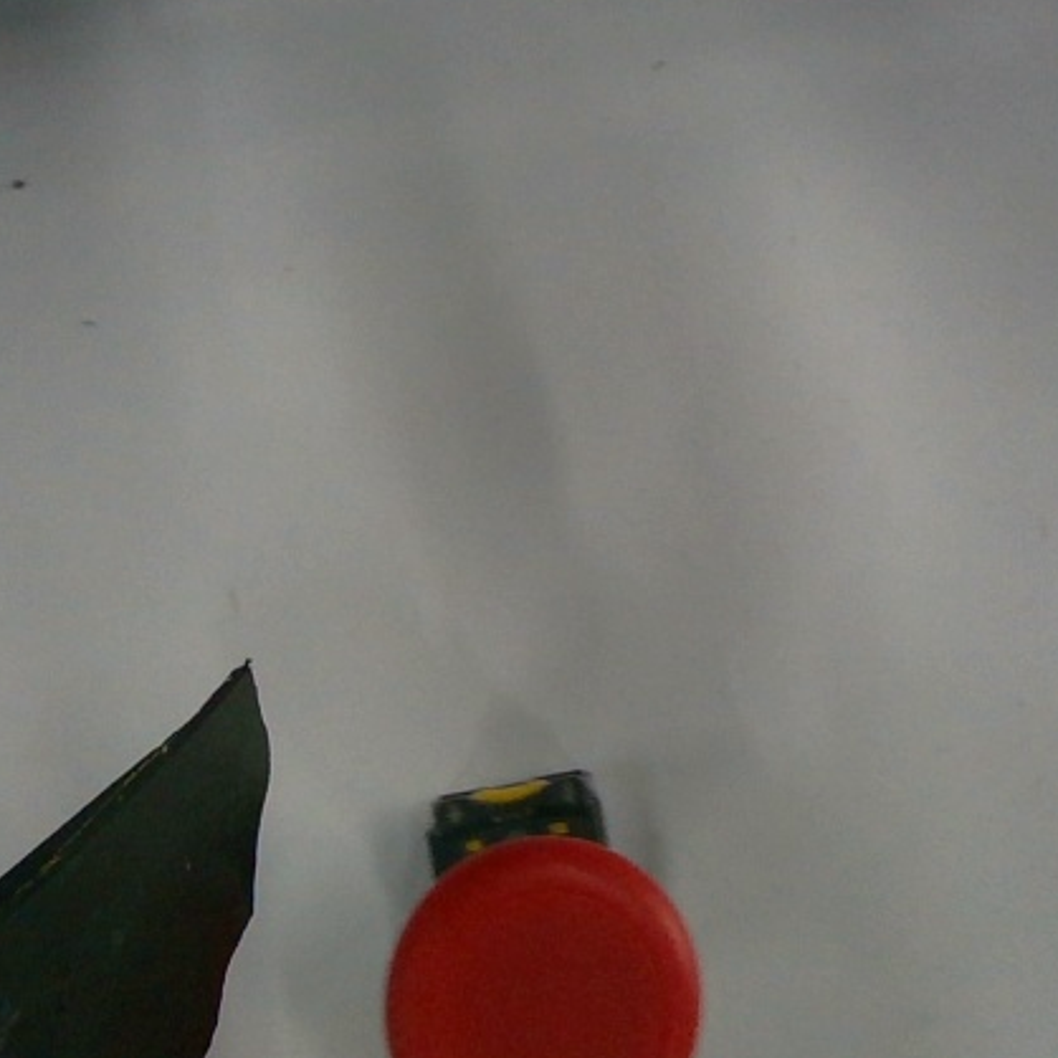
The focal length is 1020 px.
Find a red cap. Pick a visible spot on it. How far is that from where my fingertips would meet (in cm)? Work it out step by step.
Where the fingertips would meet: at (677, 736), depth ≈ 10.0 cm
Red cap: at (547, 973), depth ≈ 11.9 cm
Ahead = object depth - fingertip depth = 11.9 - 10.0 = 1.9 cm
Right of the fingertips ≈ -1.4 cm
Down from the fingertips ≈ 3.2 cm
Straight-line distance = √(ahead² + right² + down²) = √(1.9² + (-1.4)² + 3.2²) = 4.0 cm
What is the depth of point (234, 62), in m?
0.217
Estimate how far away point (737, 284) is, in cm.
21.4
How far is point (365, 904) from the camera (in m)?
0.190
